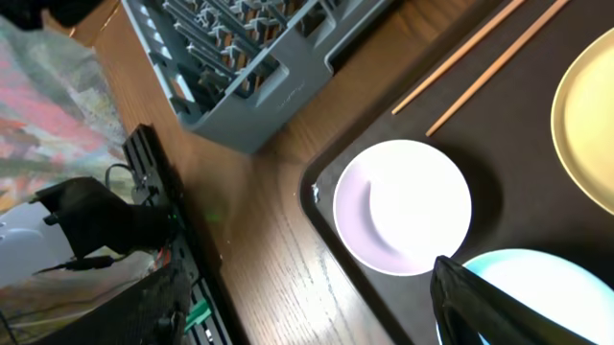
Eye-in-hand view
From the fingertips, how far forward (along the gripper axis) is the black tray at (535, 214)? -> Roughly 6.0 inches.
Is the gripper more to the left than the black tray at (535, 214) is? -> Yes.
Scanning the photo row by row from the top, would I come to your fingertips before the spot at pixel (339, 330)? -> Yes.
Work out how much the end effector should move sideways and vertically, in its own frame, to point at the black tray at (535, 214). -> 7.7 inches right, 2.8 inches down.
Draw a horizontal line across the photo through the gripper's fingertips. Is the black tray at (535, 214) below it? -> No.
